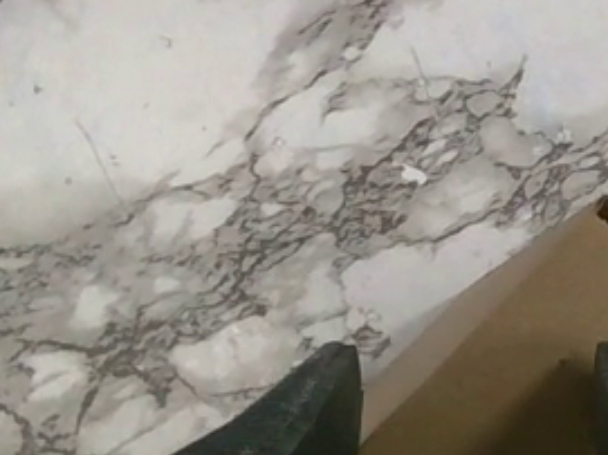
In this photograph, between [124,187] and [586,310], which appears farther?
[124,187]

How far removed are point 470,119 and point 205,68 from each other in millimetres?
90

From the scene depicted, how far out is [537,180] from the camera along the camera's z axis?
1.087 feet

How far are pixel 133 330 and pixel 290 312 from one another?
0.050m

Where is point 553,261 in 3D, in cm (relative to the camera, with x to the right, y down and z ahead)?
(3.9, 0.5, 14.8)

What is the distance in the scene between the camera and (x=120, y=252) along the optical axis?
0.334 meters

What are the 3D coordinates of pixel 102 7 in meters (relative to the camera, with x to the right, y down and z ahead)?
(-0.064, -0.073, 0.345)

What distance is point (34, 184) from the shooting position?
338 millimetres

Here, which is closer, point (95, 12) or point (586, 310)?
point (586, 310)

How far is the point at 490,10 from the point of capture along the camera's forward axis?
1.113 ft

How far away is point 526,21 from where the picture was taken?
1.110ft

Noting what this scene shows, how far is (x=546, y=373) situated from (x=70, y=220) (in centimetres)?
22.2

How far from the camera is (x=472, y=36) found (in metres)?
0.338

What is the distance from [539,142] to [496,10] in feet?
0.163

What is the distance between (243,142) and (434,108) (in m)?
0.065

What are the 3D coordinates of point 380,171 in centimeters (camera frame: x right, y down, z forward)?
(2.7, -1.9, 33.4)

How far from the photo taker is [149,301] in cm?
33.2

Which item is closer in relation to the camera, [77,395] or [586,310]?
[586,310]

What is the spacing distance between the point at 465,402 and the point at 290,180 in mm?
198

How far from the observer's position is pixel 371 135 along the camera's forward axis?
33.6 cm

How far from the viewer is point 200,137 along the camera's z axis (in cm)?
33.8
